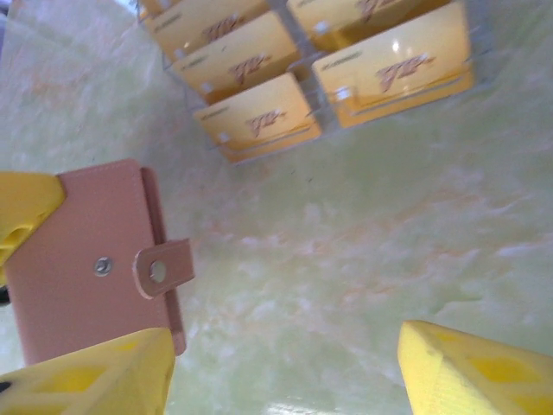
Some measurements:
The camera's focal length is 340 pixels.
please estimate depth for the point at (537, 190)
In cm, please. Round it. Tell me briefly. I'd say 19 cm.
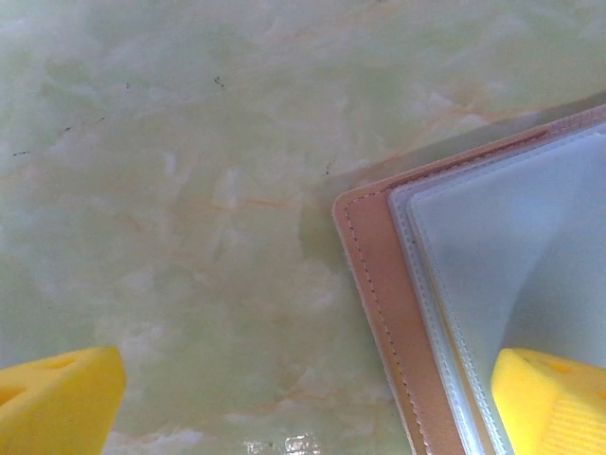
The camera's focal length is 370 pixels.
please estimate depth for the point at (52, 325)
In cm, please. Round it. Tell me briefly. I'd say 11 cm.
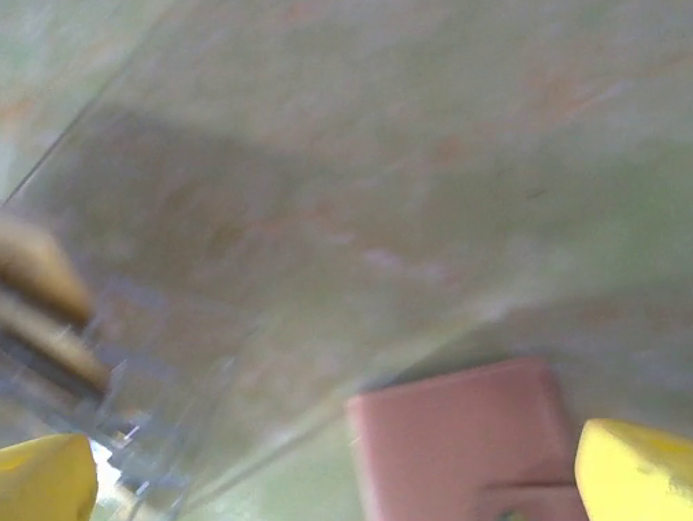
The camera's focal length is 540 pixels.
please estimate depth for the point at (489, 429)
In cm, please. Round it. Tell me briefly. I'd say 20 cm.
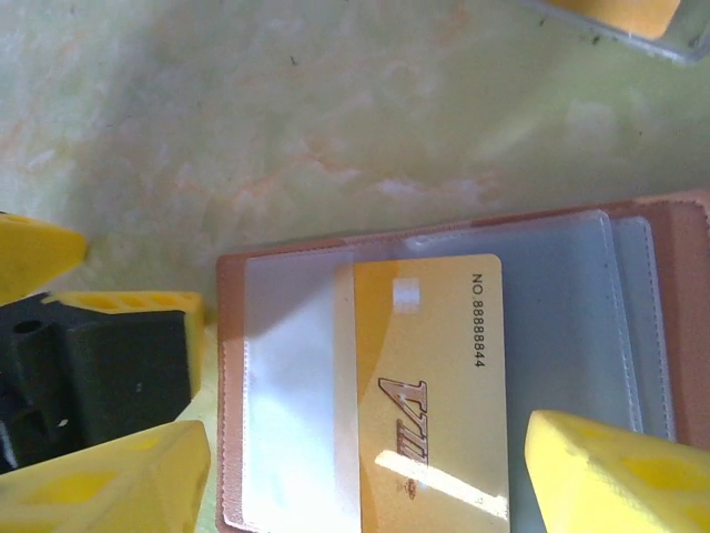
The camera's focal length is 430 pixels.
please estimate depth for the point at (52, 350)
In cm, please. Round it. Tell me briefly. I'd say 11 cm.
